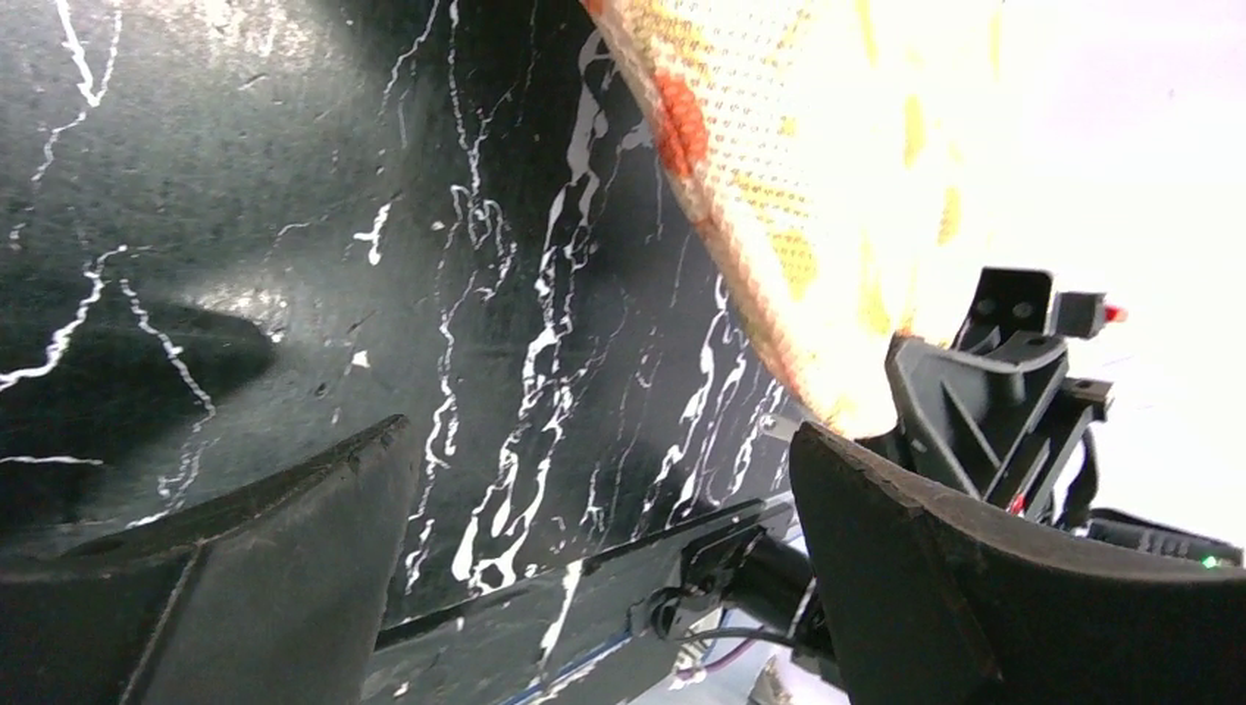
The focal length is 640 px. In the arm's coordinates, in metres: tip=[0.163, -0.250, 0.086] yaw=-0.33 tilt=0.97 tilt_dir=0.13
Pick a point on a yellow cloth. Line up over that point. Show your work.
Yellow cloth: pixel (819, 102)
Going straight down, the gripper lands at: (413, 347)
Error right in the picture ≈ 0.059 m
Error up in the picture ≈ 0.070 m
Picture right, in the arm's axes = (cos(yaw), sin(yaw)) = (cos(-0.33), sin(-0.33)) = (0.946, -0.324)
Picture up, in the arm's axes = (-sin(yaw), cos(yaw)) = (0.324, 0.946)
Move = error right × picture right + error up × picture up = 0.059 × (0.946, -0.324) + 0.070 × (0.324, 0.946) = (0.078, 0.047) m
Goal = tip + move = (0.163, -0.250) + (0.078, 0.047) = (0.241, -0.203) m
Distance to move = √(0.078² + 0.047²) = 0.091 m
Lined up to begin with (within 0.02 m)? 0.091 ≥ 0.02, so no
